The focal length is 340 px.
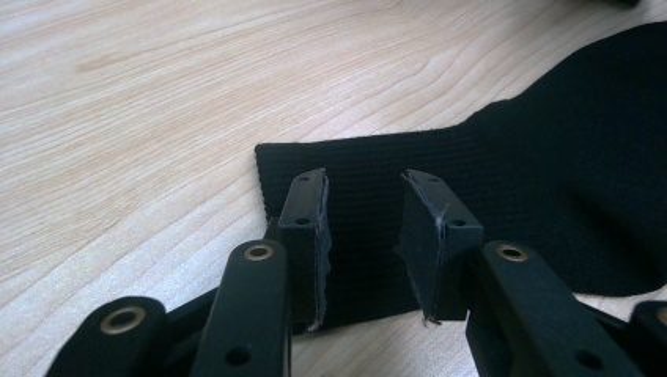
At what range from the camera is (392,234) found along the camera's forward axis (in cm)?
11.3

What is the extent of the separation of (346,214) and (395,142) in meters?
0.050

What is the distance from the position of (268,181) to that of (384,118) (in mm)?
64

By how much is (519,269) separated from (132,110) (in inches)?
6.53

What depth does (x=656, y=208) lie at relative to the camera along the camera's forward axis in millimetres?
133

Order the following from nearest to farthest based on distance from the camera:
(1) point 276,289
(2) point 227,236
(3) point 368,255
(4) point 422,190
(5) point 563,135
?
1. (1) point 276,289
2. (4) point 422,190
3. (3) point 368,255
4. (2) point 227,236
5. (5) point 563,135

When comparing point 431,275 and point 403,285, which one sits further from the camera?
point 403,285

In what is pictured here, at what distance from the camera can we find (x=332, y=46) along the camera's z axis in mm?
185

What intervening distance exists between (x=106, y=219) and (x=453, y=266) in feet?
0.411

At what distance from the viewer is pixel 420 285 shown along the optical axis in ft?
0.277

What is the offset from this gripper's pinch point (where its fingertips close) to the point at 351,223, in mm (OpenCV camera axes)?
(-4, 4, 1)

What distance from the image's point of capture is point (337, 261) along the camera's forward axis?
11.1 cm

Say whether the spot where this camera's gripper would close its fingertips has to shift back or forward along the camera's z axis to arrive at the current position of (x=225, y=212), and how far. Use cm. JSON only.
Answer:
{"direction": "forward", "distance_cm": 1.8}

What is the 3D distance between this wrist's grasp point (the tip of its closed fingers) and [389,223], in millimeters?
11

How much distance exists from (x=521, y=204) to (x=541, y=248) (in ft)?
0.062

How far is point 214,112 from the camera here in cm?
15.8

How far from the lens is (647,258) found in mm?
124

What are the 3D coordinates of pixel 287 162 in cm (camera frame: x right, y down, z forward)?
(-1.8, -1.0, 13.3)

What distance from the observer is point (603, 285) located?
4.76 inches

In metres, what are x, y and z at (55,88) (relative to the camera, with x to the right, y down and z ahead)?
(-0.133, -0.048, 0.162)

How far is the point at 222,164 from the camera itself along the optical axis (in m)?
0.143

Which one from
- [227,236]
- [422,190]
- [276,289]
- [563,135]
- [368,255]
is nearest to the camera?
[276,289]

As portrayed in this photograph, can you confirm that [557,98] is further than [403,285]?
Yes

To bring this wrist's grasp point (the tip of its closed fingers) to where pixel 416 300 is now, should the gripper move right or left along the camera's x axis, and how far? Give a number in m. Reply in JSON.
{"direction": "right", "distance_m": 0.018}

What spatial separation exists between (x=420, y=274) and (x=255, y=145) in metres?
0.094

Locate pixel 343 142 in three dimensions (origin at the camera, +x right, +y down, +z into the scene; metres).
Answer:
(0.004, -0.020, 0.150)

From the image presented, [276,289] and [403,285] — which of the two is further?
[403,285]
